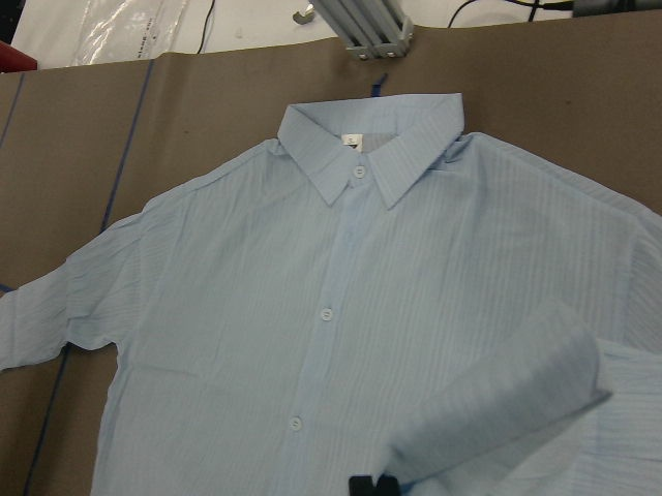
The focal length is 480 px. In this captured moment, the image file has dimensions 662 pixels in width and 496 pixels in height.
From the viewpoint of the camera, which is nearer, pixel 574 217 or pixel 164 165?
pixel 574 217

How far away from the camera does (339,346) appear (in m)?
0.452

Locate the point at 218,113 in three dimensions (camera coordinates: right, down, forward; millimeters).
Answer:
(-147, -173, 619)

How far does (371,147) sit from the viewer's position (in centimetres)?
48.7

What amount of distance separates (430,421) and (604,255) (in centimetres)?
24.8

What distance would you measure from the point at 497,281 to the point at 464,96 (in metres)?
0.178

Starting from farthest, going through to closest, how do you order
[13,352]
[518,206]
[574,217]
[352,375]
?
[13,352]
[352,375]
[518,206]
[574,217]

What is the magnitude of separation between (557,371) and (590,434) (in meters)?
0.133

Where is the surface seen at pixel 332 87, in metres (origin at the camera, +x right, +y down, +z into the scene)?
(0.000, -0.177, 0.531)

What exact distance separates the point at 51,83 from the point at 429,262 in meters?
0.805

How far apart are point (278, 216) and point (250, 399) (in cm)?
19.6

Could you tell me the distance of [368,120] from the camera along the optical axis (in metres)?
0.493

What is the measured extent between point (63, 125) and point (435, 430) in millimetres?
846

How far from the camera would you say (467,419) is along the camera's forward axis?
0.602 feet

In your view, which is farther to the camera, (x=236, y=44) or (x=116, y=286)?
(x=236, y=44)

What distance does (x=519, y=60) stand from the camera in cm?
42.9

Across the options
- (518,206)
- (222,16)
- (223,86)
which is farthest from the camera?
(222,16)

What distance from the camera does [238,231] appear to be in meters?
0.552

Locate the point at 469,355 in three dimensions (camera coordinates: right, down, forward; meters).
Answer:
(0.112, 0.090, 0.393)

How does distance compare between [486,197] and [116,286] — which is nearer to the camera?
[486,197]

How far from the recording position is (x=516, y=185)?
40.3cm

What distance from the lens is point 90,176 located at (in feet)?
2.412

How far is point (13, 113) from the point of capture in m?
0.914
